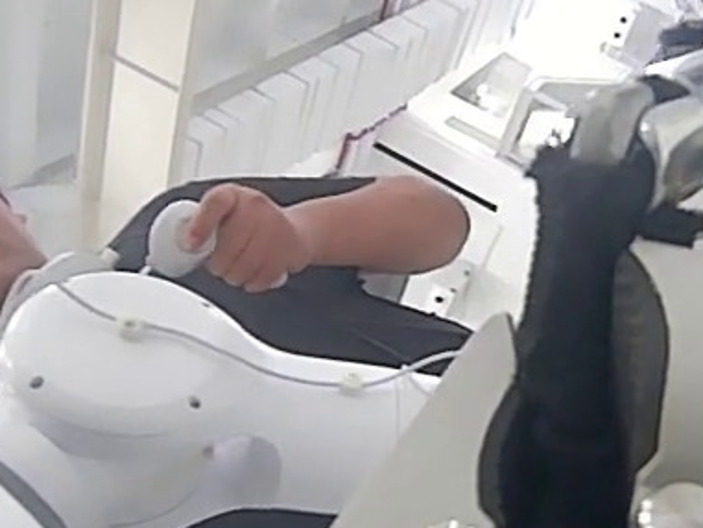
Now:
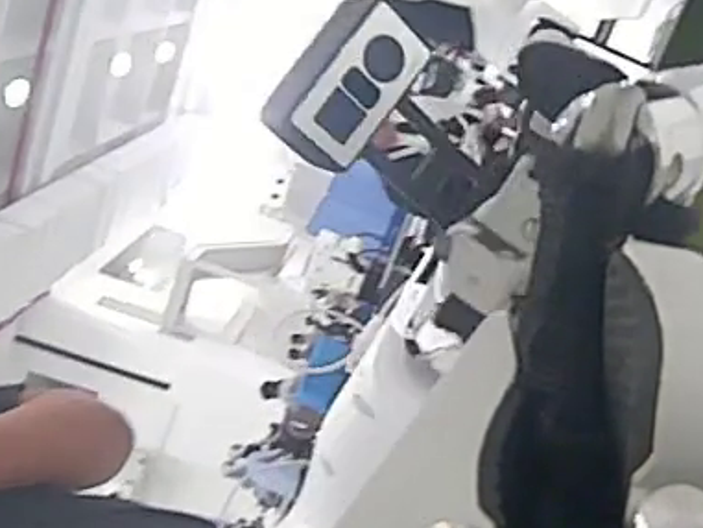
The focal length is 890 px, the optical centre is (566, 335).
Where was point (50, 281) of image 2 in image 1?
[409, 96]
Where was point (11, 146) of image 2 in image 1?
out of view
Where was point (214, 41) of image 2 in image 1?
out of view
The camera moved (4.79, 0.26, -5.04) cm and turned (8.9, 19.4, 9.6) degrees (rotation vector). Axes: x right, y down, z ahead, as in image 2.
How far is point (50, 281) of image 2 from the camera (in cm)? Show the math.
Same point in image 1: (409, 96)
Lens distortion: too large to triangulate
Depth ~ 585.8 cm
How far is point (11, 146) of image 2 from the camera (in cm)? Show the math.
Same point in image 1: out of view, so can't triangulate
Depth ~ 580.2 cm
